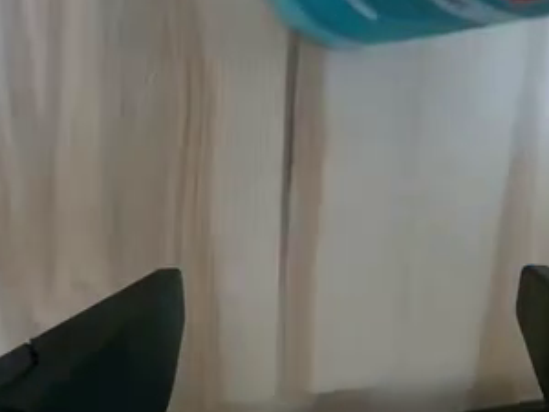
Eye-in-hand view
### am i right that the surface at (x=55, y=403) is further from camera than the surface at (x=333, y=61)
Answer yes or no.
no

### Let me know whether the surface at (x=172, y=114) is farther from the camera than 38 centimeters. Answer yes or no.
no

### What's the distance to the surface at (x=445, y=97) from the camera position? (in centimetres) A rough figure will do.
approx. 18 centimeters

